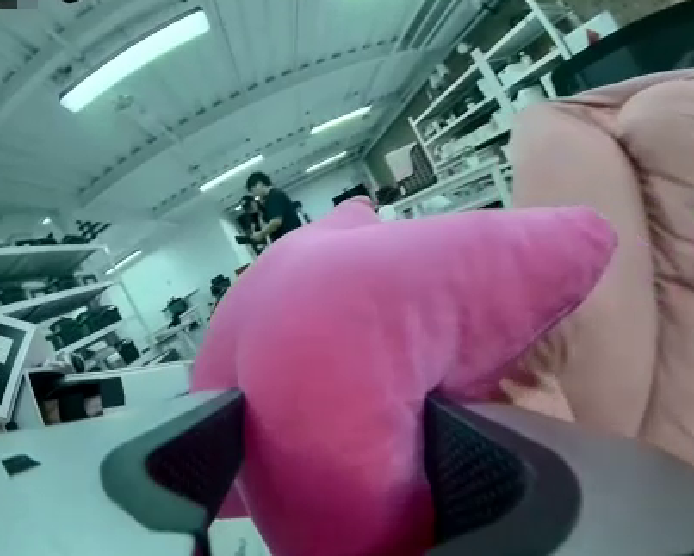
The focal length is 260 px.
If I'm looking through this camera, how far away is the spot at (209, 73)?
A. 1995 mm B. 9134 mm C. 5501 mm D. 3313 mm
A. 1995 mm
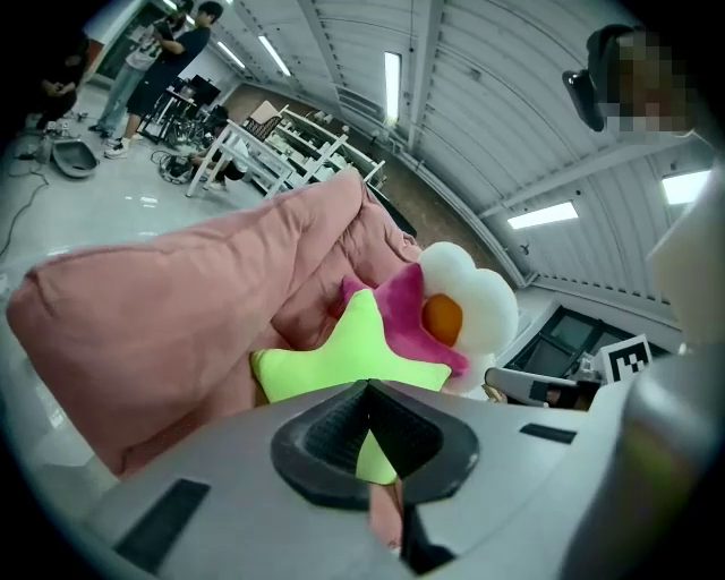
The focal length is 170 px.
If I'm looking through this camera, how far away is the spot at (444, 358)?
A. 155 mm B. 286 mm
B. 286 mm
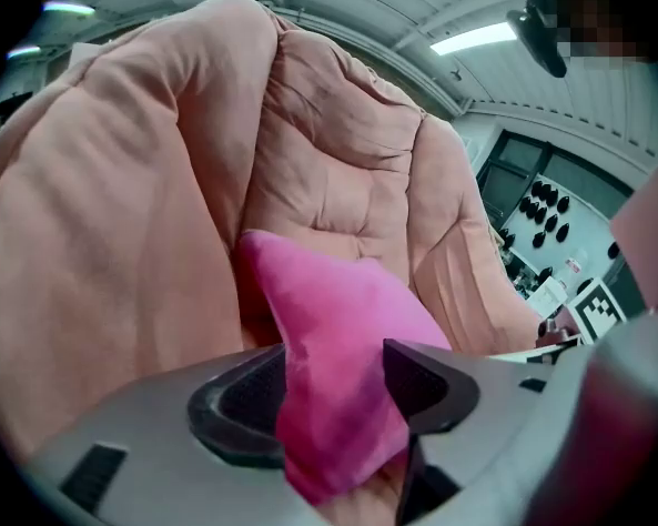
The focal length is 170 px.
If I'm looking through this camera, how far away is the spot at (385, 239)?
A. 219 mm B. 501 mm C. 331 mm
C. 331 mm
